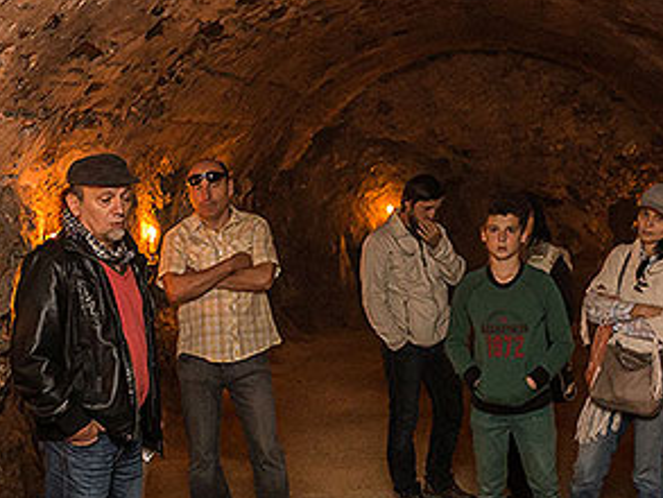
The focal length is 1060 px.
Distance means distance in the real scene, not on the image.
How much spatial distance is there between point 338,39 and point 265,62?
0.84 metres

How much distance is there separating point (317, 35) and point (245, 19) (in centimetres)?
133

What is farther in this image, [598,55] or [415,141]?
[415,141]

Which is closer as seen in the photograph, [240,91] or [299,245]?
[240,91]

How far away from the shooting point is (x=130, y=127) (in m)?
6.38

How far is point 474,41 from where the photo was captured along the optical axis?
9.72 m

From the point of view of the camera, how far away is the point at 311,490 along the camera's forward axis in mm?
5982

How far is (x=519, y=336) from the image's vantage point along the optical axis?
438cm

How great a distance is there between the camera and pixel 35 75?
5061mm

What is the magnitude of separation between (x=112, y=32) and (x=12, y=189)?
3.11 ft

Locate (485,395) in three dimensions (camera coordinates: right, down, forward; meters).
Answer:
(0.65, 0.62, 4.42)

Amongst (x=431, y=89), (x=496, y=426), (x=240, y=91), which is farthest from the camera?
(x=431, y=89)

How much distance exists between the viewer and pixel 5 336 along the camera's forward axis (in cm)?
549

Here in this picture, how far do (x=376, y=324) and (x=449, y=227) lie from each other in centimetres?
590

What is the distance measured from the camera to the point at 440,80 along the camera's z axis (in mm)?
10448

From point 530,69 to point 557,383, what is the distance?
20.7ft

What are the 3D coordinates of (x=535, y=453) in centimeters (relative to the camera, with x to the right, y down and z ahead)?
(86, 87, 440)

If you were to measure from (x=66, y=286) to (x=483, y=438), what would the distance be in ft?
6.24

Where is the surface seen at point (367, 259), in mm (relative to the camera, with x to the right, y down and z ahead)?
(194, 58, 5574)

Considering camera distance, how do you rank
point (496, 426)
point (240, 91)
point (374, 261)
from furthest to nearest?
1. point (240, 91)
2. point (374, 261)
3. point (496, 426)

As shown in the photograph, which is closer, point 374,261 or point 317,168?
point 374,261

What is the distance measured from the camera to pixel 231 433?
7228mm

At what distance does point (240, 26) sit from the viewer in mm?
6406
